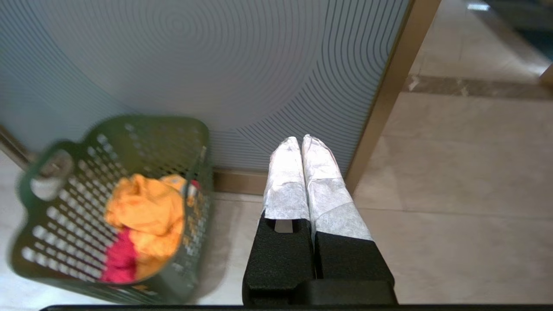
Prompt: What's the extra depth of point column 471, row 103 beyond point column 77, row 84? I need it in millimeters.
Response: 629 mm

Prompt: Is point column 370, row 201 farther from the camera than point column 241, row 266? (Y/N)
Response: Y

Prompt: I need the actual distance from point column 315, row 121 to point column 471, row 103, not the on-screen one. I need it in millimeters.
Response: 1003 mm

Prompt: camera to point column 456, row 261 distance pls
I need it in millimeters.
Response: 772 mm

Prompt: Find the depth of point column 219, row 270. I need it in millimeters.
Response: 762 mm

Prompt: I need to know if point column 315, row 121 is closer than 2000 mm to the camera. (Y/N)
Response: Y

